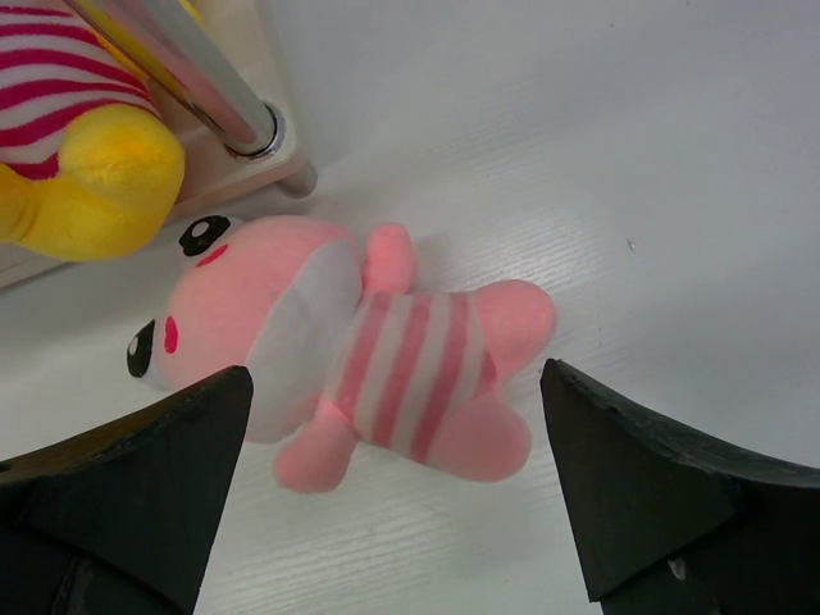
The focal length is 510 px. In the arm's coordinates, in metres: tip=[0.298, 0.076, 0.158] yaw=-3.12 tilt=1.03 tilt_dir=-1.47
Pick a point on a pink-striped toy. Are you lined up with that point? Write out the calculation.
Pink-striped toy: pixel (399, 365)
Where the gripper would land if it went straight down: (421, 379)
Error right in the image ≈ -0.009 m
Error up in the image ≈ 0.005 m
Image right, in the arm's axes = (cos(yaw), sin(yaw)) = (cos(-3.12), sin(-3.12)) = (-1.000, -0.022)
Image up, in the arm's axes = (-sin(yaw), cos(yaw)) = (0.022, -1.000)
Move = error right × image right + error up × image up = -0.009 × (-1.000, -0.022) + 0.005 × (0.022, -1.000) = (0.009, -0.005) m
Goal = tip + move = (0.298, 0.076) + (0.009, -0.005) = (0.307, 0.071) m
Distance to move = √(0.009² + (-0.005)²) = 0.010 m
Lined up (within 0.02 m)? 0.010 < 0.02, so yes
